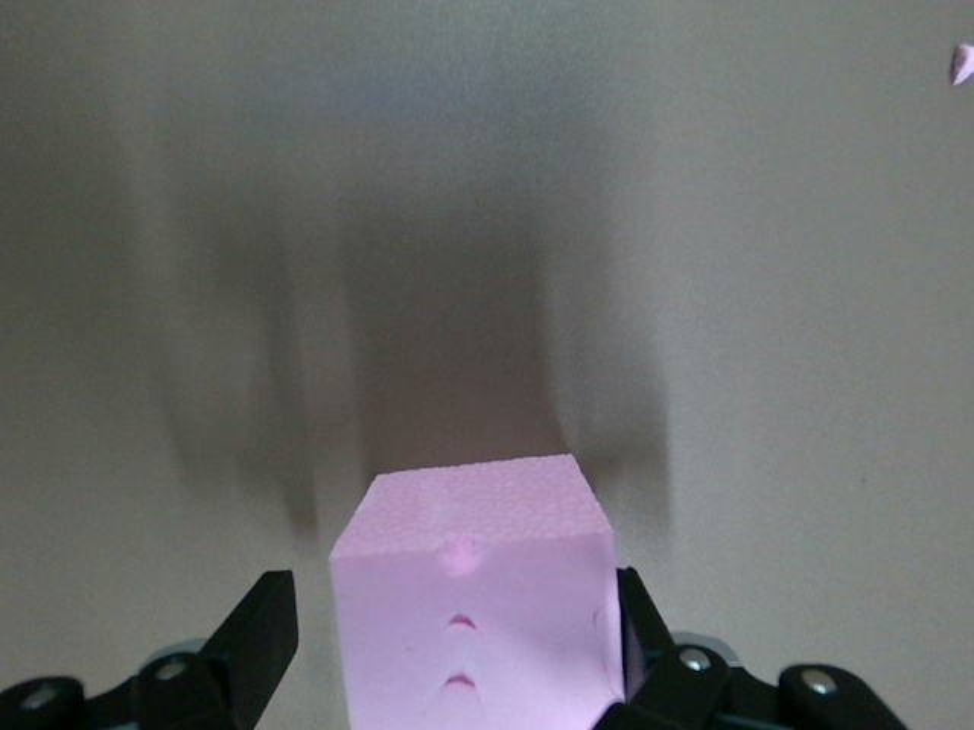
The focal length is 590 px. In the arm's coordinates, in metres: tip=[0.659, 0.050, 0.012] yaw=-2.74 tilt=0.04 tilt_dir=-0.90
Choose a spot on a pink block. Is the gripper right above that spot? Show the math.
Pink block: at (474, 610)
Spot straight below the gripper: (451, 581)
Offset right in the image ≈ 0.007 m
Offset up in the image ≈ 0.012 m (measured parallel to the ground, though from here the point appears below the landing spot)
Image right, in the arm's axes = (cos(yaw), sin(yaw)) = (cos(-2.74), sin(-2.74)) = (-0.920, -0.391)
Image up, in the arm's axes = (-sin(yaw), cos(yaw)) = (0.391, -0.920)
Move = offset right × image right + offset up × image up = 0.007 × (-0.920, -0.391) + 0.012 × (0.391, -0.920) = (-0.002, -0.014) m
Target = tip + move = (0.659, 0.050) + (-0.002, -0.014) = (0.657, 0.036) m
Length of the move = √((-0.002)² + (-0.014)²) = 0.014 m
Lined up (within 0.02 m)? 0.014 < 0.02, so yes
